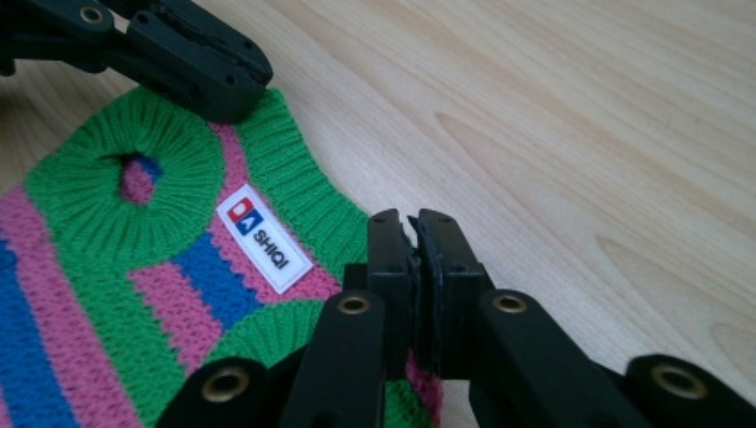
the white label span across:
0.013 m
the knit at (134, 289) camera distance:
0.107 m
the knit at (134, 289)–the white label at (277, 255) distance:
0.041 m
